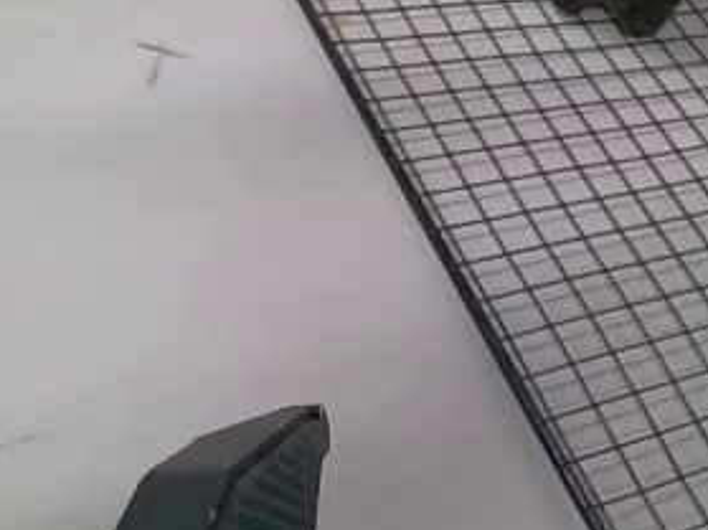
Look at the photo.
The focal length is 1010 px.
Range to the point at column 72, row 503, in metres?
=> 0.218 metres
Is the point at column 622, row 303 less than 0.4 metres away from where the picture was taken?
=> yes
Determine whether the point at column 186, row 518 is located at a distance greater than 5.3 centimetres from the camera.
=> yes
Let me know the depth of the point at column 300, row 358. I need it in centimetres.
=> 24.9 centimetres
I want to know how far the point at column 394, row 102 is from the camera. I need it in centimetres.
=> 31.4 centimetres
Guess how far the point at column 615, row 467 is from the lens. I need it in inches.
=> 9.5 inches
